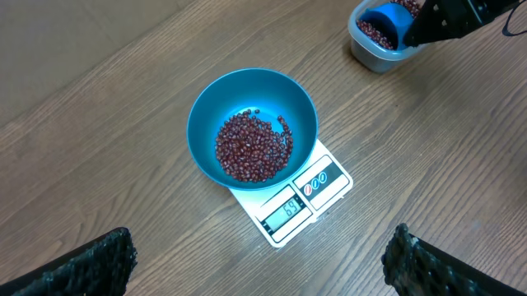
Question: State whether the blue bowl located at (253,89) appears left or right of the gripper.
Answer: left

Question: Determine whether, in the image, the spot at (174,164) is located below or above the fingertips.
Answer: above

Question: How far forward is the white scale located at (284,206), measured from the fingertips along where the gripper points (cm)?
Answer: 24.0 cm

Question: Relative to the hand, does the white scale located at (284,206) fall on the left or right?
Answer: right

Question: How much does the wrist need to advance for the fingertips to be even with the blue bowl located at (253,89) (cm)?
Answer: 32.2 cm

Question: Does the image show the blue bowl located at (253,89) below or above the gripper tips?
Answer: above

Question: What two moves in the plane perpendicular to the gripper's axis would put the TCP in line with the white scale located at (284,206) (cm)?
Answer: right 2.9 cm / down 17.3 cm

